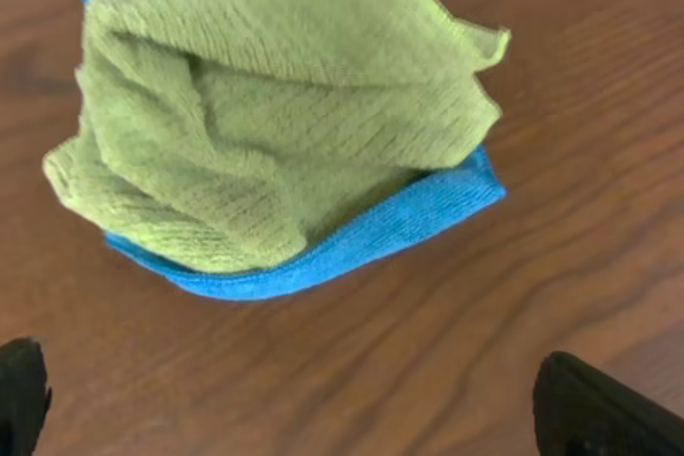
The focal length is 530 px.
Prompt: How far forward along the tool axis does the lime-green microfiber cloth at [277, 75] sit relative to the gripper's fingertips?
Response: 0.174 meters

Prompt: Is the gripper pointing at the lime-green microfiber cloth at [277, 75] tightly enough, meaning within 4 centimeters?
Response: yes

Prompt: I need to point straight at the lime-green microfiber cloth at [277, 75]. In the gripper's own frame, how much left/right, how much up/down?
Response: left 0.006 meters, then up 0.021 meters

